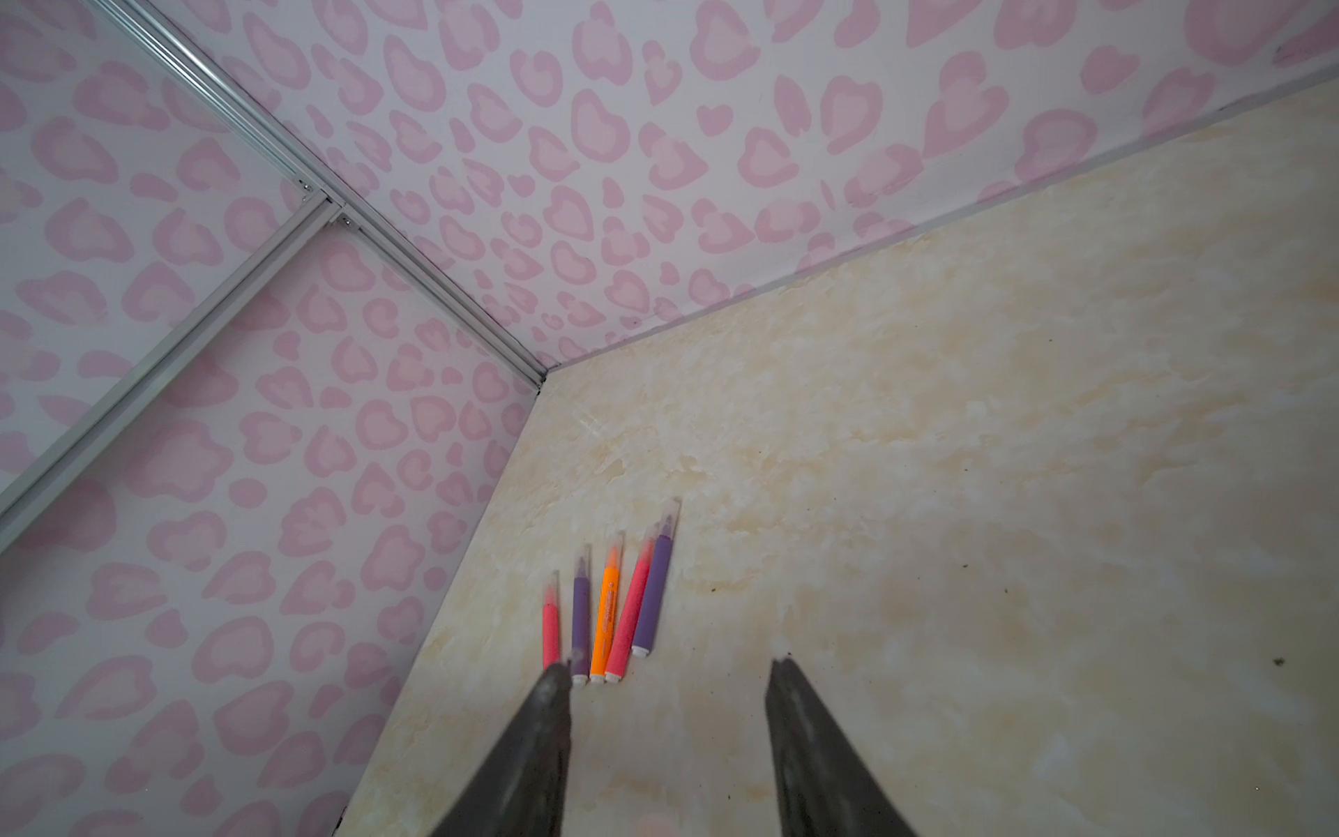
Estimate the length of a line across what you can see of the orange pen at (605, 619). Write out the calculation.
True size ≈ 13.9 cm
Edges: (597, 681), (618, 531)
Apparent size = √((618 − 597)² + (681 − 531)²) = 151 px
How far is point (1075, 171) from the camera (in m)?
0.413
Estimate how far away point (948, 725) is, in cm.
26.1
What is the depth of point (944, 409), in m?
0.362
